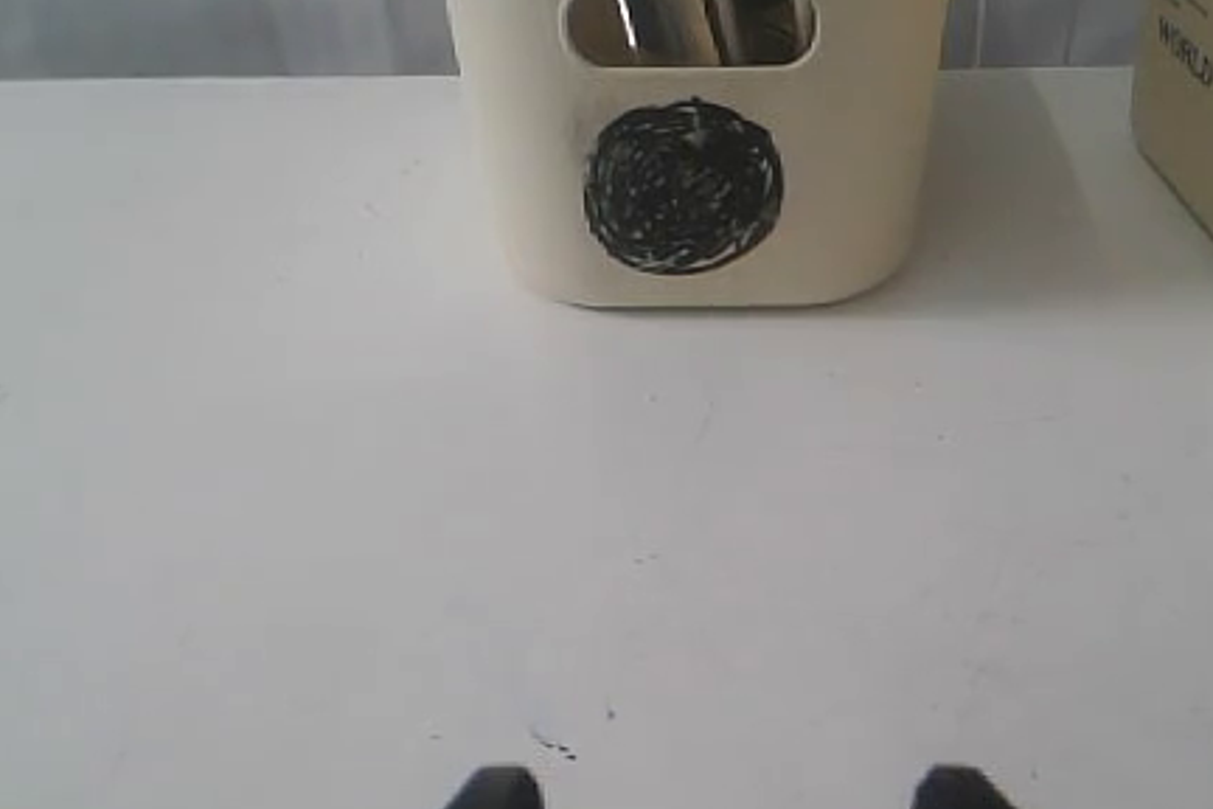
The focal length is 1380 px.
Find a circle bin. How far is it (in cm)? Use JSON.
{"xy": [647, 186], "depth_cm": 46.1}
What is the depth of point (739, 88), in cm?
43.8
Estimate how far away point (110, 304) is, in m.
0.52
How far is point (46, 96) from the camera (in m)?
0.68
